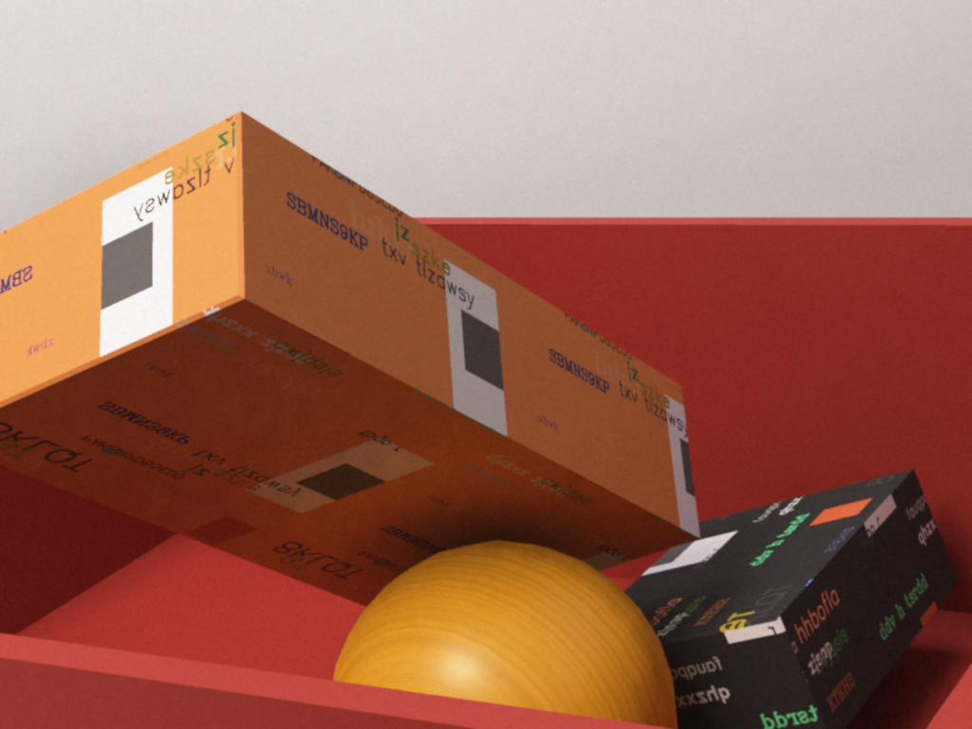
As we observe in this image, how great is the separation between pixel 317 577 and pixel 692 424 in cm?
15.8

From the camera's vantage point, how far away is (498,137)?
118.2cm

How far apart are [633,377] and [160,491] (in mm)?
121

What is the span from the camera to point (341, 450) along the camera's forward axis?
447 mm

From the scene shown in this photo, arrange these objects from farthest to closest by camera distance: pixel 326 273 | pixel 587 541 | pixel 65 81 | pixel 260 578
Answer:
1. pixel 65 81
2. pixel 260 578
3. pixel 587 541
4. pixel 326 273

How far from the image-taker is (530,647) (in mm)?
453

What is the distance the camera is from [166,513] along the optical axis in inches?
18.51

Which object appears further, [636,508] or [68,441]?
[636,508]

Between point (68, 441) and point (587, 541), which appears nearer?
point (68, 441)

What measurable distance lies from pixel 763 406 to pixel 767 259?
0.046 metres

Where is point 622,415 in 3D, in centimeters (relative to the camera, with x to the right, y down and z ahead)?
(3.3, 1.2, 49.4)

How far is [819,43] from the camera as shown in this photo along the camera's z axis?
1.153m

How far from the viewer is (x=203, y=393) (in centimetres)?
41.8

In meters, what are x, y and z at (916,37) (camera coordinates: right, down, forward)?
(0.240, -0.183, 1.148)

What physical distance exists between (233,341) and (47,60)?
0.832 metres

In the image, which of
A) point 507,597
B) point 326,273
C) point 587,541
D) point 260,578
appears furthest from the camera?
point 260,578

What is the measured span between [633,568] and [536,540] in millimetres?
159

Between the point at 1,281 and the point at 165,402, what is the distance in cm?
4.5

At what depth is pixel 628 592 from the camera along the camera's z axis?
0.564 metres

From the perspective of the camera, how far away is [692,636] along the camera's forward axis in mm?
503

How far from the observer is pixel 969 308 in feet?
1.865

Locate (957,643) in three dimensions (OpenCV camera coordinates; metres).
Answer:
(0.133, 0.079, 0.582)
